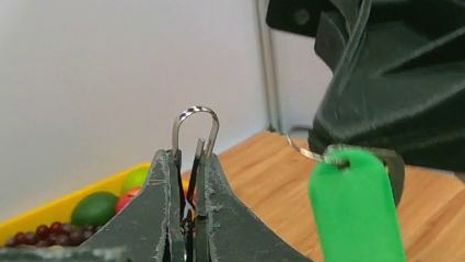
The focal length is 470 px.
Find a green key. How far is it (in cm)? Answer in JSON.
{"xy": [350, 194], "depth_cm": 12.5}
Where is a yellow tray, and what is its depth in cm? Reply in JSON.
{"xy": [54, 212], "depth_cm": 77.9}
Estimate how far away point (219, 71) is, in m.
1.016
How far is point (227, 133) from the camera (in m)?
1.052
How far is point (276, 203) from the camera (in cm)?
79.8
